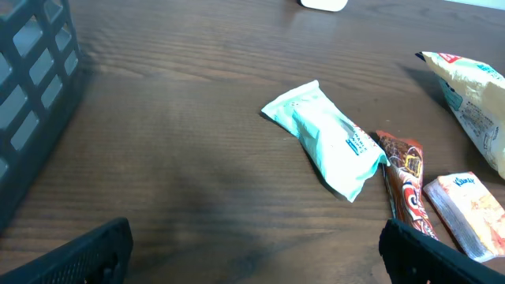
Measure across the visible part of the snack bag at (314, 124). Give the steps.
Actual size ≈ 11.7 cm
Edges: (285, 93), (366, 178)
Apparent size = √((366 - 285)² + (178 - 93)²) = 117 px
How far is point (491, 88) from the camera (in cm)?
28.0
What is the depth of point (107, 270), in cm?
8.5
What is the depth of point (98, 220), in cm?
18.5
